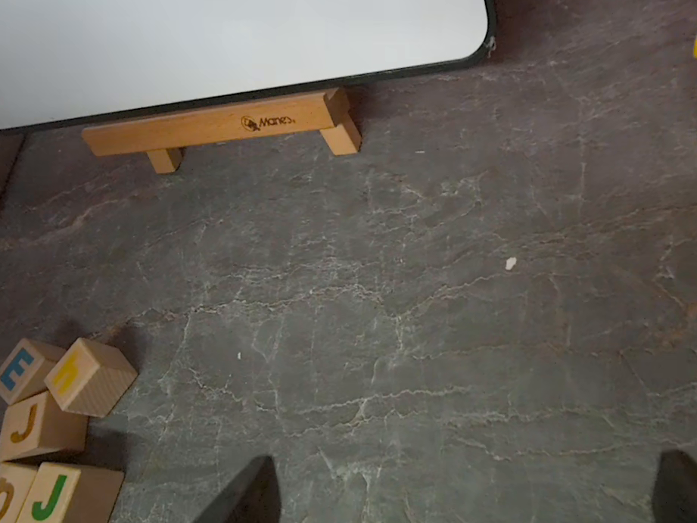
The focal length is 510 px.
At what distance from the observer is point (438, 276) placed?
0.954 feet

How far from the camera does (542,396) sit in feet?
0.791

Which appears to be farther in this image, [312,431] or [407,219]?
[407,219]

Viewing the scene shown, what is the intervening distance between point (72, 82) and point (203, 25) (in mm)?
124

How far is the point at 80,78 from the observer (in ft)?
1.278

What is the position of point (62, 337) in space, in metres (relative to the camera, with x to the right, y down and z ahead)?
(-0.189, 0.045, 0.413)

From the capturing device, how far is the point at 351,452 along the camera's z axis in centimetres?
27.9

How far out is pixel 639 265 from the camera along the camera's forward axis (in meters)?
0.238

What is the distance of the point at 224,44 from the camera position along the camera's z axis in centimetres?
32.6

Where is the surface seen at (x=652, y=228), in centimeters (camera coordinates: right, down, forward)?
(15.9, -1.5, 24.0)

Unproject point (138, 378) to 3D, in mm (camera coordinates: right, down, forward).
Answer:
(-125, 65, 365)

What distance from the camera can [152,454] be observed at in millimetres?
338

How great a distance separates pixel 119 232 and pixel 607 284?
35.4cm

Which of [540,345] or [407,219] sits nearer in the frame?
[540,345]

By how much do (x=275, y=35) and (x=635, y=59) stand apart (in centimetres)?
22.1

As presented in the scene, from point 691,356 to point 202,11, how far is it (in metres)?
0.320

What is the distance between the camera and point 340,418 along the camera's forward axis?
0.289 meters

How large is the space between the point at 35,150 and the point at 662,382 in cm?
54.4

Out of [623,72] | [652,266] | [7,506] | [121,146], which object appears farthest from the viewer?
[121,146]

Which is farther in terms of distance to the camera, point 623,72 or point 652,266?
point 623,72

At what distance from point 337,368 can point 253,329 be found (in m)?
0.065

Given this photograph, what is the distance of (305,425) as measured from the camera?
297 millimetres

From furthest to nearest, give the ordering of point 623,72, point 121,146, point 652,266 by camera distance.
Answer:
point 121,146, point 623,72, point 652,266
